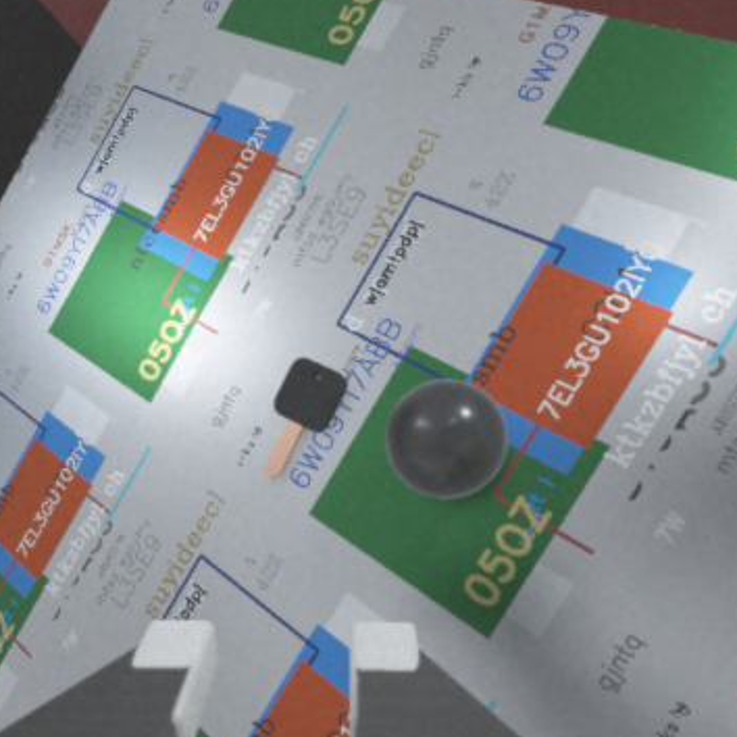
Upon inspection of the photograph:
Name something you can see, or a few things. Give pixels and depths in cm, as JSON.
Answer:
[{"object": "ball", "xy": [446, 438], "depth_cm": 15.3}, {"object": "key", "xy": [305, 407], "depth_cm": 20.9}]

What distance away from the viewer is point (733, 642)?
0.15 metres

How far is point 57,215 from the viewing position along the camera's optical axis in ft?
0.93

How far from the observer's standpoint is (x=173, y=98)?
28.2 centimetres

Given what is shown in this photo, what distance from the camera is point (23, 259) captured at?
0.28 metres

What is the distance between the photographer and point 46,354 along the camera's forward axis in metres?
0.26

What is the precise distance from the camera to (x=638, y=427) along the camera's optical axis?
0.582 feet

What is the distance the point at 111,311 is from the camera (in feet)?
0.84

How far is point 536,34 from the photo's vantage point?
23.3 cm

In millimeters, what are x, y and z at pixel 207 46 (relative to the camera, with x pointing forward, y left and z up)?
(285, 83, 156)

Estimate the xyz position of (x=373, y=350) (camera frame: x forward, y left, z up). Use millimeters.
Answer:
(211, -1, 4)

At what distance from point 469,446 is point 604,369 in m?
0.07
